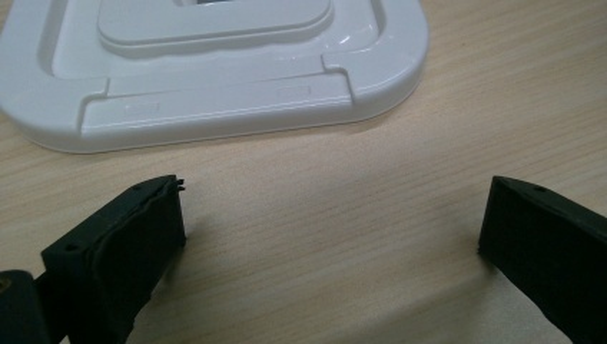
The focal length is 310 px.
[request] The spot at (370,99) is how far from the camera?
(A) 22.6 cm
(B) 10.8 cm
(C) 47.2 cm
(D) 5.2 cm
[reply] (B) 10.8 cm
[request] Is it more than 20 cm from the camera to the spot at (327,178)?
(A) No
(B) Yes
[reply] (A) No
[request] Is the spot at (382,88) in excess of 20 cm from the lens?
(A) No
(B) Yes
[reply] (A) No
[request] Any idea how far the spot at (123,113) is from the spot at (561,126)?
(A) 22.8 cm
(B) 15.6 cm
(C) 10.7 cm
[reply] (B) 15.6 cm
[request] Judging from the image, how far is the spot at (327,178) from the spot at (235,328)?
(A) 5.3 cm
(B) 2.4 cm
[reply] (A) 5.3 cm
